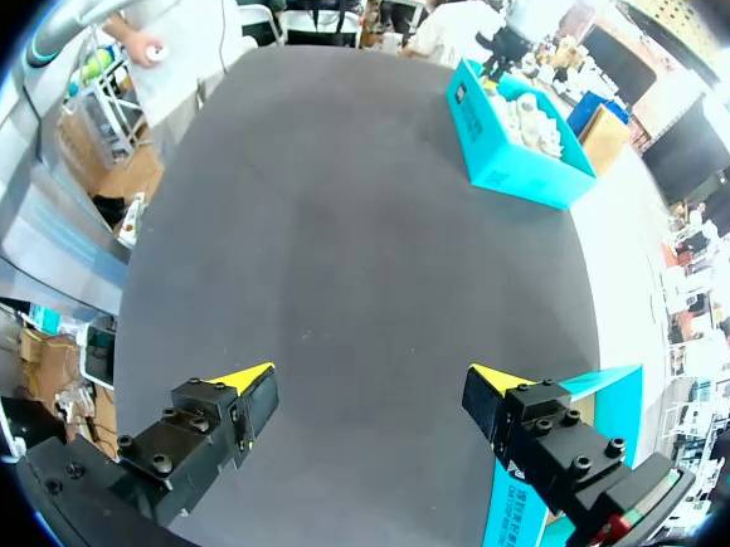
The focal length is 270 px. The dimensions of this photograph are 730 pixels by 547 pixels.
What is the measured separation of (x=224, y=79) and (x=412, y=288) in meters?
0.758

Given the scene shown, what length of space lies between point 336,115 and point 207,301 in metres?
0.458

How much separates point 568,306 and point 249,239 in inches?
24.57

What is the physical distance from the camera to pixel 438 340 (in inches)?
14.86

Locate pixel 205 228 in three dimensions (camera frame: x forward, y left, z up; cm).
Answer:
(38.1, 26.6, 7.5)

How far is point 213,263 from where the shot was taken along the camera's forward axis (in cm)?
36.5

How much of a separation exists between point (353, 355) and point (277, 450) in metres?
0.179

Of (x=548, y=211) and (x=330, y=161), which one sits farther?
(x=548, y=211)

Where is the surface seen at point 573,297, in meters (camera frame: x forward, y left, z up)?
(0.448, -0.455, -0.053)

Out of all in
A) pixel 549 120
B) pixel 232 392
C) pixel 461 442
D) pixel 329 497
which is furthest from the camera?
pixel 549 120

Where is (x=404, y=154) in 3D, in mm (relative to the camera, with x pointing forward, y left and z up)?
(492, -79, 241)

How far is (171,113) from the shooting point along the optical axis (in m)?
0.591

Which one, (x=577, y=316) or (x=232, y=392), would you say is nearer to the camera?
(x=232, y=392)

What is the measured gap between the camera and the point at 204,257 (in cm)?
36.6

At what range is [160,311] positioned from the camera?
12.78 inches

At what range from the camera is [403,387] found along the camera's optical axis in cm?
34.8

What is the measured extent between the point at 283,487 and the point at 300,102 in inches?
29.20

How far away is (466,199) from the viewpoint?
478 mm

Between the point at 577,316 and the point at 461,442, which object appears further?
the point at 577,316

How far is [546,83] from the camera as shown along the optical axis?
280.3 cm

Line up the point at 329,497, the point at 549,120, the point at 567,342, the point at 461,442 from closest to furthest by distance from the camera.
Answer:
1. the point at 329,497
2. the point at 461,442
3. the point at 567,342
4. the point at 549,120

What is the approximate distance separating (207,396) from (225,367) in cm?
30.7

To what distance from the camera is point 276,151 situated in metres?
0.452
